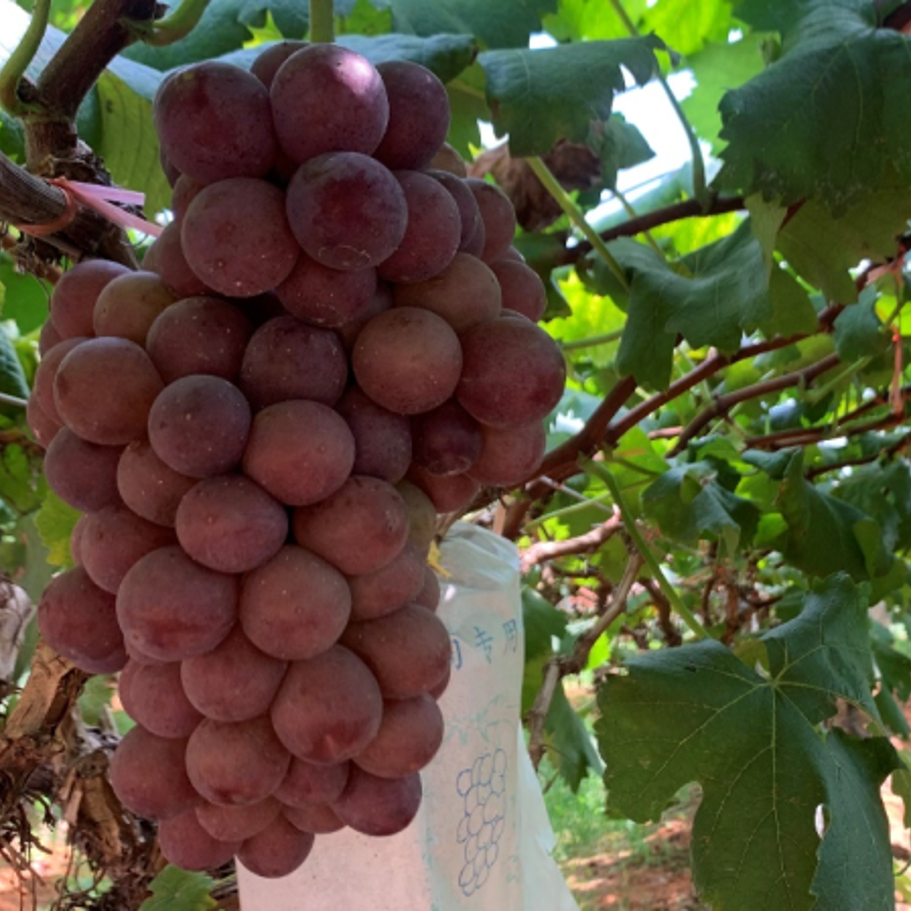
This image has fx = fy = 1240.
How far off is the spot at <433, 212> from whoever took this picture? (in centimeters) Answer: It's roughly 29.0 centimeters from the lens.
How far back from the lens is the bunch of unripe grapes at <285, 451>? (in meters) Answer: Estimated at 0.275 meters.
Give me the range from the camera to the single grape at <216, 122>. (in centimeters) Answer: I'd estimate 28.5 centimeters.
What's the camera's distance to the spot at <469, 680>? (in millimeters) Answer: Approximately 409 millimeters.
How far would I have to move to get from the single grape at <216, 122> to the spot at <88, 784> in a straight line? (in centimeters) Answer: The distance is about 25.4 centimeters.
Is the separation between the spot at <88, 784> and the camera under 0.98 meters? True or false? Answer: true
